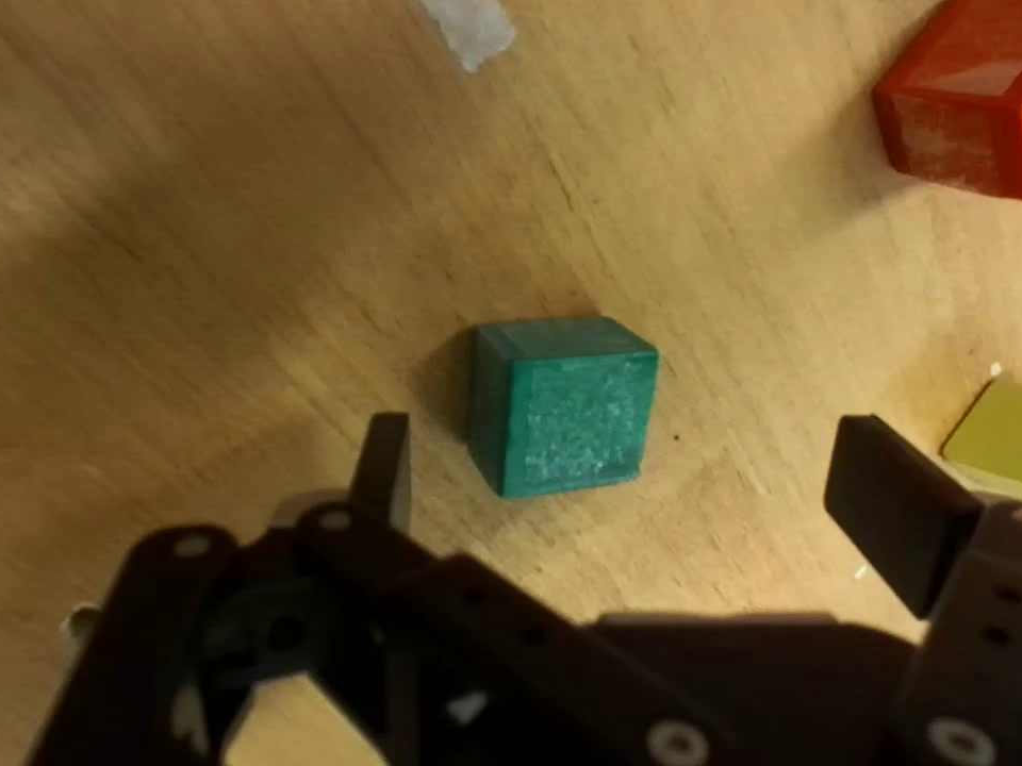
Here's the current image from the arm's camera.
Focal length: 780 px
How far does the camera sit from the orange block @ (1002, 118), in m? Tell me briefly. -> The camera is 0.160 m from the orange block @ (1002, 118).
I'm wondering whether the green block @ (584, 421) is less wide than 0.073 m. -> Yep.
